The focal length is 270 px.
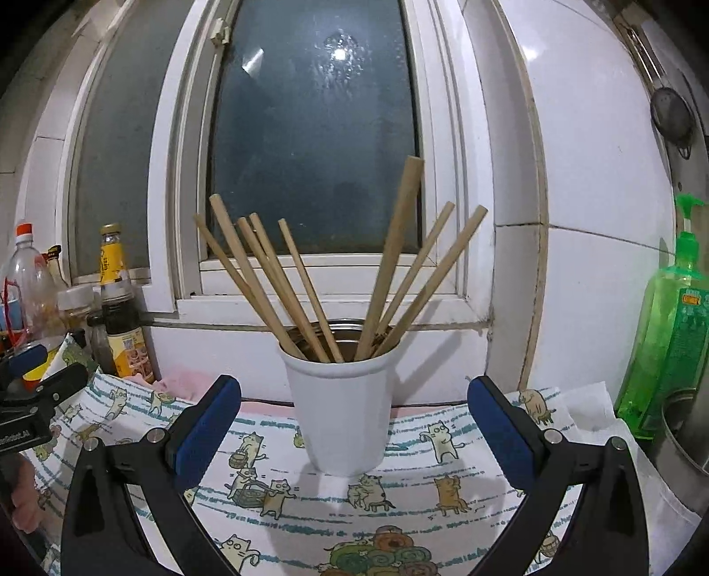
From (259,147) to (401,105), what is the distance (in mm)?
219

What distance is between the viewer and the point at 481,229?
0.272 meters

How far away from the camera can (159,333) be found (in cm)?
31.2

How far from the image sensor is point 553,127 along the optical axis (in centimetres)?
14.9

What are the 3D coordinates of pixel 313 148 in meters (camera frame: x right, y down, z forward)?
(-0.059, -0.214, 0.342)

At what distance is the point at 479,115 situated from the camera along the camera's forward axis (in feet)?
0.786

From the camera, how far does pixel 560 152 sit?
0.154 metres

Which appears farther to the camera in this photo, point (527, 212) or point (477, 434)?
point (477, 434)

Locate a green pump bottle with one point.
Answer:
(669,336)

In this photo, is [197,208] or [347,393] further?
[197,208]

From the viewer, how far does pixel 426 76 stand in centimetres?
28.1

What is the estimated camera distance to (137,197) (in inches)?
11.87

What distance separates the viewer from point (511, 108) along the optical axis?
18.2 centimetres

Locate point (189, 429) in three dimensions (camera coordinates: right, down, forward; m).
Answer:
(-0.050, 0.039, 0.064)

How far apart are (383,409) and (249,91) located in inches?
18.89

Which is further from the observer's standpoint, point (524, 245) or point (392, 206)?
point (392, 206)

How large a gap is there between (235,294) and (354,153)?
0.261 meters

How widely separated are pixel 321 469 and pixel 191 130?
0.460 m
